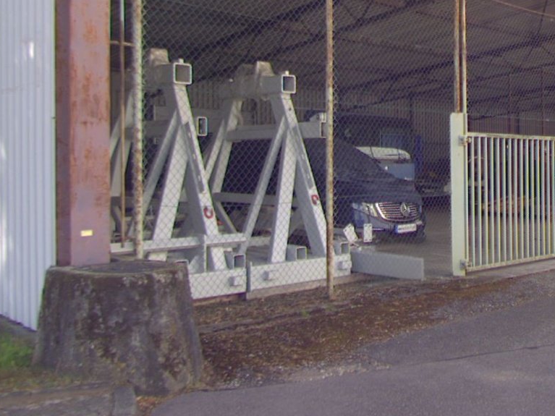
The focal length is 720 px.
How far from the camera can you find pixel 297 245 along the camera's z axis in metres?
8.98

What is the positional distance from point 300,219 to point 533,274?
310 cm

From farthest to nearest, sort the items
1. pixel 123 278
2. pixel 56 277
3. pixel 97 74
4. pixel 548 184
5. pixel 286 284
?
1. pixel 548 184
2. pixel 286 284
3. pixel 97 74
4. pixel 56 277
5. pixel 123 278

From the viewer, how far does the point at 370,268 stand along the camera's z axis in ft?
28.6

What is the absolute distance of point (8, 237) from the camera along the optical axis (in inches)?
280

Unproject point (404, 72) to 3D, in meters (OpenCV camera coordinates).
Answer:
(4.26, -4.34, 23.46)

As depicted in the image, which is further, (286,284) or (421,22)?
(421,22)

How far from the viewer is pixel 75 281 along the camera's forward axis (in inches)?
200

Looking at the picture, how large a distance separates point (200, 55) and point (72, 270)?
1630 cm

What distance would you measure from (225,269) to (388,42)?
44.2 ft

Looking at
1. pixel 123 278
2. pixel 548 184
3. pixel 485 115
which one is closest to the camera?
pixel 123 278

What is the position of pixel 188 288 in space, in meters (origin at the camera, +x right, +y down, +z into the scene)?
(-0.84, 0.76, 7.35)

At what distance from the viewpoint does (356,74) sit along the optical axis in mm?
24495

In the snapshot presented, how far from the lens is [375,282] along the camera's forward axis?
8508 millimetres

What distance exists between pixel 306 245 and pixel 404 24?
37.1 ft

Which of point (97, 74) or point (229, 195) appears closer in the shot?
point (97, 74)

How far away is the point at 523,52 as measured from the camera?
72.1 ft

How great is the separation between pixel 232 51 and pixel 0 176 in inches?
442

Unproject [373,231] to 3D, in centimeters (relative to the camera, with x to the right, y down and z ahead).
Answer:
(128, 30, 942)

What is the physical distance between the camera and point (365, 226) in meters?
9.32

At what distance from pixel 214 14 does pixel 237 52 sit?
12.3 feet

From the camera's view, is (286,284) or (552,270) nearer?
(286,284)

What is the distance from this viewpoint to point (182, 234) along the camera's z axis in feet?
26.9
